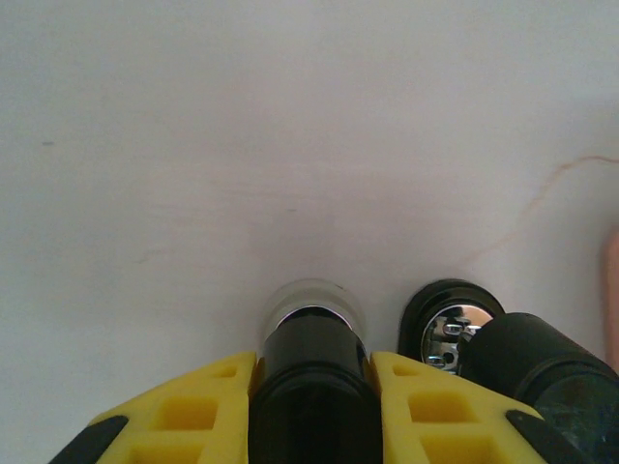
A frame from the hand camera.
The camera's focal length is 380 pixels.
Prompt: I want to know how far the surface at x=116, y=383 is from the camera. Use mm.
Response: 127

Prompt: how far away is the surface at x=466, y=330 from the camera in this shot
Use mm.
Response: 119

Prompt: Work out how far the surface at x=579, y=181 is from the camera's viewpoint. Use mm.
Response: 137

Prompt: What's the depth to the surface at x=35, y=18, in mm?
Response: 128

Prompt: Depth of the surface at x=57, y=213 from the viewer, in mm?
Response: 127

Prompt: Range to the surface at x=196, y=168, in mm?
Response: 130

Prompt: How far back from the lens is the surface at x=541, y=162, in mm?
Response: 136

